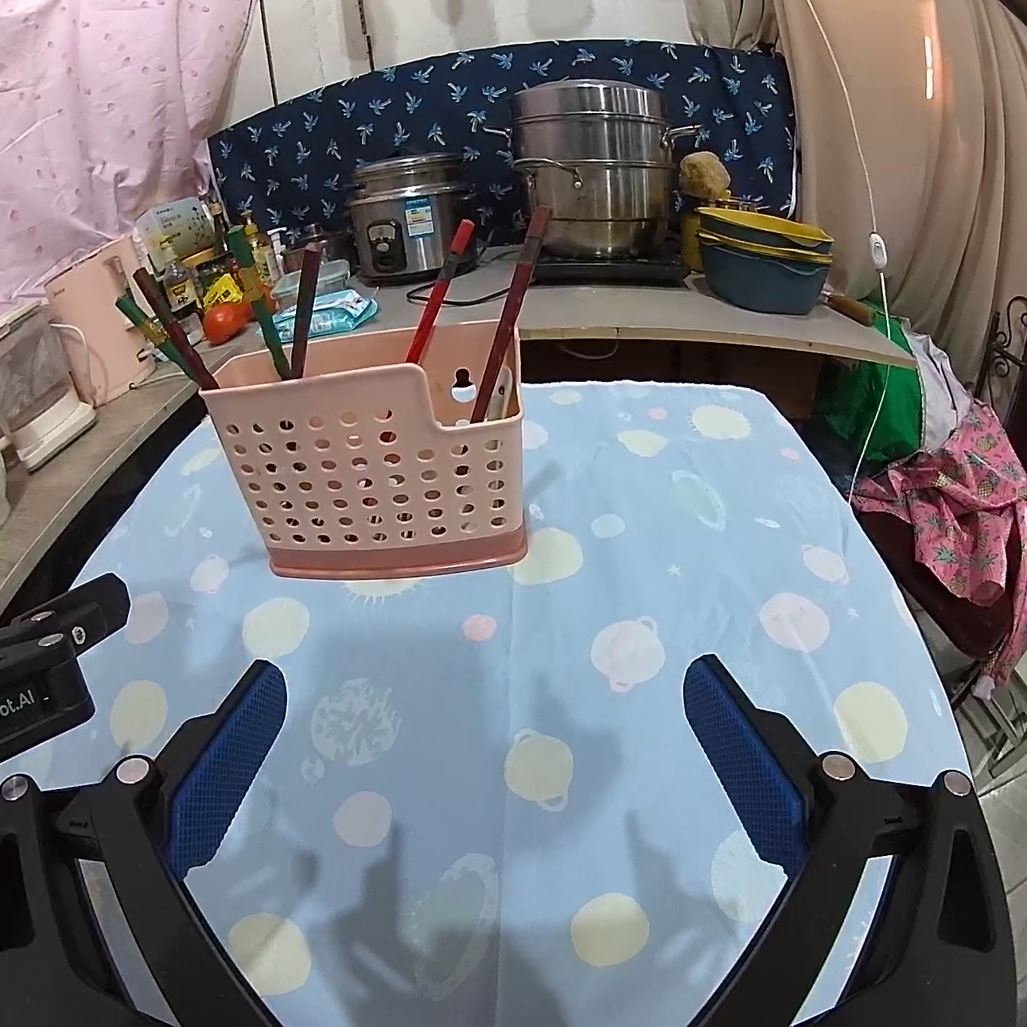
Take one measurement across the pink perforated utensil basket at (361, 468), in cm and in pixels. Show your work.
Physical size ≈ 16.0 cm
Edge pixels: (356, 333), (379, 578)
Apparent size = √((379 - 356)² + (578 - 333)²) = 246 px
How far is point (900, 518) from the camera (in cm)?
65.7
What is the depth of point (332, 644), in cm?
28.4
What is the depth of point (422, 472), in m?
0.278
